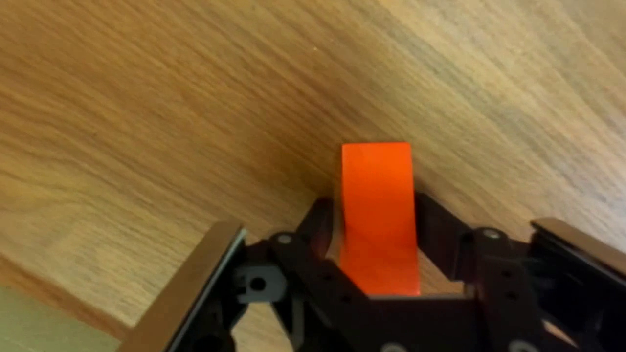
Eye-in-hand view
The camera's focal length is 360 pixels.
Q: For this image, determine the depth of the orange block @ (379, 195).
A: Depth: 15.0 cm.
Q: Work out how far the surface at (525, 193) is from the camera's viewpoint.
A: It's roughly 16.7 cm from the lens.
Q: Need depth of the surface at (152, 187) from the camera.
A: Looks like 15.7 cm.
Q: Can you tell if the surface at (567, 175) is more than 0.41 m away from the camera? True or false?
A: false
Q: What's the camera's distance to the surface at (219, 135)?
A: Depth: 15.2 cm.
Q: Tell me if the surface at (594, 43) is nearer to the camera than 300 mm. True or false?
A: true
